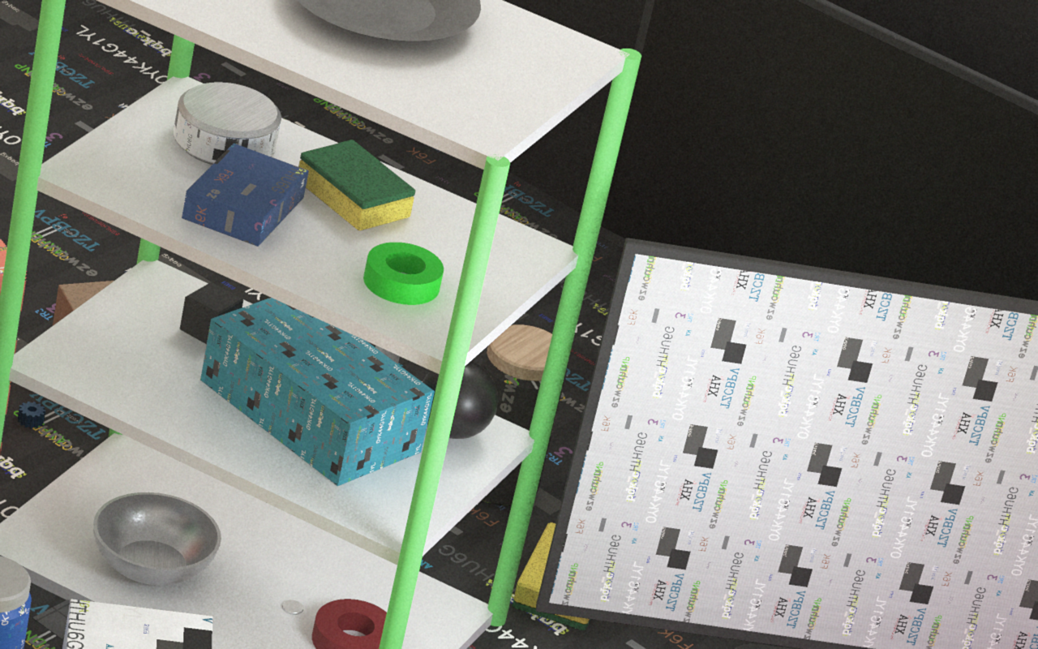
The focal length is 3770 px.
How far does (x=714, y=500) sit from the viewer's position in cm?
309.0

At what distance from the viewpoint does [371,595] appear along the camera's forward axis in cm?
322.8

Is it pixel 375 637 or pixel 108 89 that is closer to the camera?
pixel 375 637

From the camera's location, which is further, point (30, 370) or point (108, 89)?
point (108, 89)

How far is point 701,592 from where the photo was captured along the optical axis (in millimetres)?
3141

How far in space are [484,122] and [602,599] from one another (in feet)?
1.67

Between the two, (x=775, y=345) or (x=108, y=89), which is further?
(x=108, y=89)

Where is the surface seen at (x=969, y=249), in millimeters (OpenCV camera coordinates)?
(405, -67, 3387)

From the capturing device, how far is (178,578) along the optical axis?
10.350 feet

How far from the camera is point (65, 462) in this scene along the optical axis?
332.6 cm

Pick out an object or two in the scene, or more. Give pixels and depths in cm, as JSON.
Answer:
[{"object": "gear", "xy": [31, 414], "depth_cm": 335.3}]

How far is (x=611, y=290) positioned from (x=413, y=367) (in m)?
0.28

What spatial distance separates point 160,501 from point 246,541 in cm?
8.5

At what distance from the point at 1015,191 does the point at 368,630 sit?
27.53 inches

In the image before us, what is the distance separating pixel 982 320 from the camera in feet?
9.85

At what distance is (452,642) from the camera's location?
319.6 cm

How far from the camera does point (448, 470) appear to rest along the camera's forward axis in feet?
10.11

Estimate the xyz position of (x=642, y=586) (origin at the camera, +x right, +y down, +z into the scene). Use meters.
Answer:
(0.103, 0.218, 3.136)
